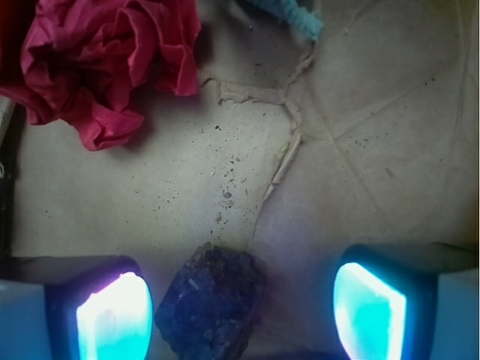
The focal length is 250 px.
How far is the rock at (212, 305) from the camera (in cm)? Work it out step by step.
Real span ≈ 2.8 cm
Endpoints: (167, 292), (252, 317)
Span in pixels = √((252 - 167)² + (317 - 292)²) = 89 px
Distance = focal length · real span / span in pixels = 250 · 2.8 / 89 = 7.9 cm
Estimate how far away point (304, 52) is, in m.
0.085
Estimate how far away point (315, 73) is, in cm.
8.5
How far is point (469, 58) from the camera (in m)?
0.073
